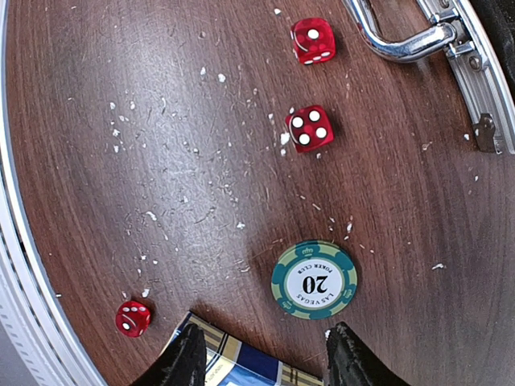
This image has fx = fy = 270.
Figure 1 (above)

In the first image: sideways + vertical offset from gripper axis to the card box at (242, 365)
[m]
0.012 m to the left, then 0.041 m down
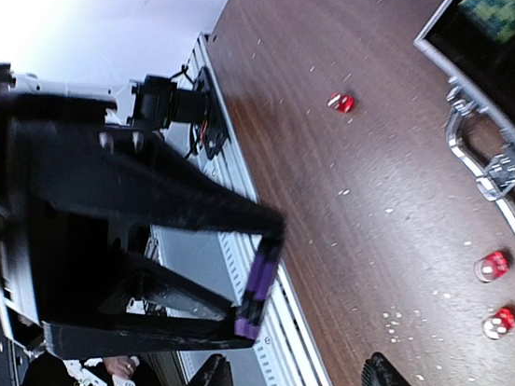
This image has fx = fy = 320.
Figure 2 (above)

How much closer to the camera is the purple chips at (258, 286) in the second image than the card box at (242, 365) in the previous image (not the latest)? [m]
0.031 m
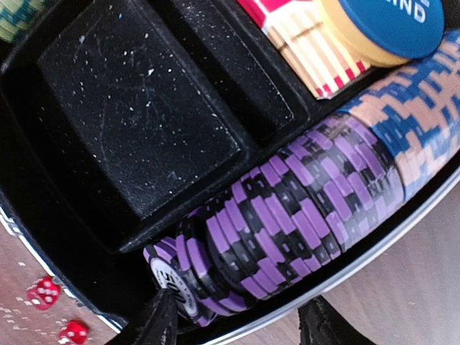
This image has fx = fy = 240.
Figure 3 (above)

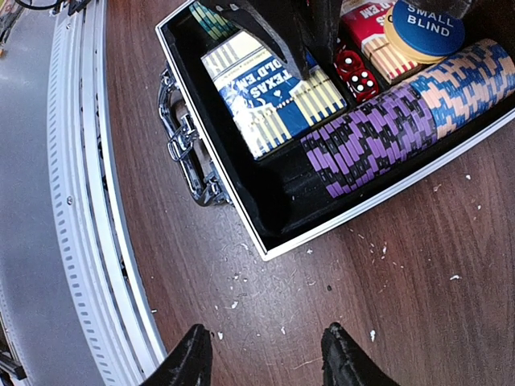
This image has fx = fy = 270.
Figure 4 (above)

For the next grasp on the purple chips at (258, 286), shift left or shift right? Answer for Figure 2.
left
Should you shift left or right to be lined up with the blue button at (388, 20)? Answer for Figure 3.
right
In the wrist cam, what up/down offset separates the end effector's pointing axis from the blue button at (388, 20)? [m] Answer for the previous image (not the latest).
0.108 m up
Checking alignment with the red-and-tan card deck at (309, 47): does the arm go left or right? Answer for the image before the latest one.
right
